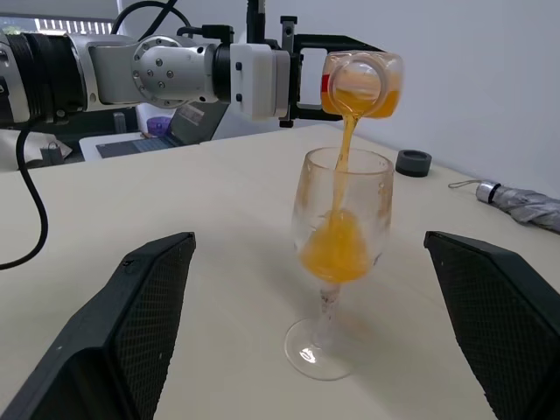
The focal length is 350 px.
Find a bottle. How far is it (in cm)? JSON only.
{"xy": [362, 80], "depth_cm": 23.5}
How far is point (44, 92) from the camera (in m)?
0.260
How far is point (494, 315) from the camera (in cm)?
7.2
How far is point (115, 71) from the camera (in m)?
0.284
